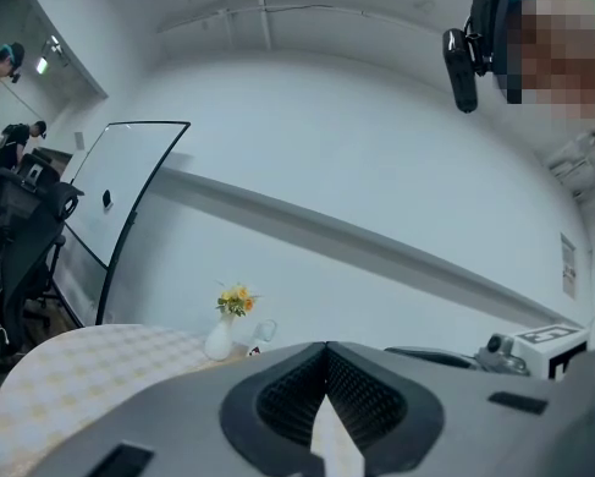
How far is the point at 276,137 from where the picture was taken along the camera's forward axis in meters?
0.966

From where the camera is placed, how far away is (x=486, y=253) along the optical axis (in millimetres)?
679

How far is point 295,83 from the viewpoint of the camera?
1096 millimetres

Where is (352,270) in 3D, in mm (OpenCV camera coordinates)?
(269, 160, 864)

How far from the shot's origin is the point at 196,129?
1.064 meters

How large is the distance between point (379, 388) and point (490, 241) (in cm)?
120.5

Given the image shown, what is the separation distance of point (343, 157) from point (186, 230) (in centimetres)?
97.6

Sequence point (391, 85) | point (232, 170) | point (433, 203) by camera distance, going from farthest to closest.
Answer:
point (391, 85) → point (232, 170) → point (433, 203)

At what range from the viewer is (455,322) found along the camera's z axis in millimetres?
722

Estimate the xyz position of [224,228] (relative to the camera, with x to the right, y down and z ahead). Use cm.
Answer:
(-40.6, -5.9, 99.9)

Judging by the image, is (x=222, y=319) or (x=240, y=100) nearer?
(x=222, y=319)

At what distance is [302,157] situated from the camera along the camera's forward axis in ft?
2.991

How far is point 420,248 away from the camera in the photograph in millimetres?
728

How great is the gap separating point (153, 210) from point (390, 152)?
4.962ft

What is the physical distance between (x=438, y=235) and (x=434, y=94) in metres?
1.204

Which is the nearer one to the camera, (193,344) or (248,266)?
(193,344)

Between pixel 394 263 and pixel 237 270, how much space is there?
0.804 m

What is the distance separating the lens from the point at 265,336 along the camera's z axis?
25.45 inches

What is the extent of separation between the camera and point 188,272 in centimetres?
95.5

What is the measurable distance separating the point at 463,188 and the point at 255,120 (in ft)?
4.236

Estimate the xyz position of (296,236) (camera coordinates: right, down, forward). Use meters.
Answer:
(-0.007, -0.010, 0.942)

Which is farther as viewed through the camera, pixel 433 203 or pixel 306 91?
pixel 306 91

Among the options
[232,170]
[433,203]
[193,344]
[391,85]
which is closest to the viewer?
[193,344]
